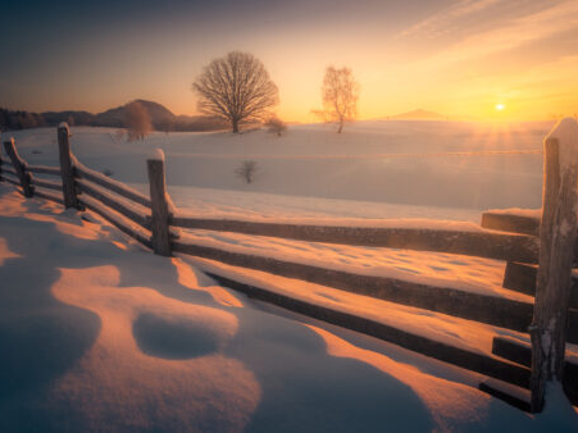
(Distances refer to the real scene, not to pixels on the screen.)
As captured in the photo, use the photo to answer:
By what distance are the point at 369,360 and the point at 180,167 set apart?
2628 cm

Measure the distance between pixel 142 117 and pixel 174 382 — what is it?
54.9m

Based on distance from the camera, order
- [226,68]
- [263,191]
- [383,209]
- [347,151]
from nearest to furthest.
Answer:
1. [383,209]
2. [263,191]
3. [347,151]
4. [226,68]

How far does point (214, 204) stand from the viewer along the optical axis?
966cm

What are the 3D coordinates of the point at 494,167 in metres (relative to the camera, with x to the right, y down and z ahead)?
(14.08, -3.41, 21.06)

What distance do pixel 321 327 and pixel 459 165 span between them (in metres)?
22.7

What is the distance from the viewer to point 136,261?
126 inches

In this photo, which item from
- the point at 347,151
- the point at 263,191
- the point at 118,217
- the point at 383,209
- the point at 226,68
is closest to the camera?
the point at 118,217

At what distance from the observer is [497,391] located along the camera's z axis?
1.75 m

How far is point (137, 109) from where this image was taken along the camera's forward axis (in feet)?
159

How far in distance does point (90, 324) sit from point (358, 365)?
5.36 feet

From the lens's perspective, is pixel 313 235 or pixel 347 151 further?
pixel 347 151

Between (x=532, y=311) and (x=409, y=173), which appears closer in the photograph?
(x=532, y=311)

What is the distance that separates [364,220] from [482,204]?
16807mm

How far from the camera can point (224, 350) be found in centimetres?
178

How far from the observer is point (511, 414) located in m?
1.58

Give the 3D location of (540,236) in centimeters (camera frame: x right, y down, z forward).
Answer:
(132, 10, 162)

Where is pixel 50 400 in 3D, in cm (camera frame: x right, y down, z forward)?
(-104, 80, 127)

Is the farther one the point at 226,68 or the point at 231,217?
the point at 226,68

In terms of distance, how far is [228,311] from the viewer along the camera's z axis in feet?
7.35

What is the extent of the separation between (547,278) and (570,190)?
1.52 feet

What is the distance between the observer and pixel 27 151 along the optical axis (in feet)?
112

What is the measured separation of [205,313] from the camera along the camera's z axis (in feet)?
6.93
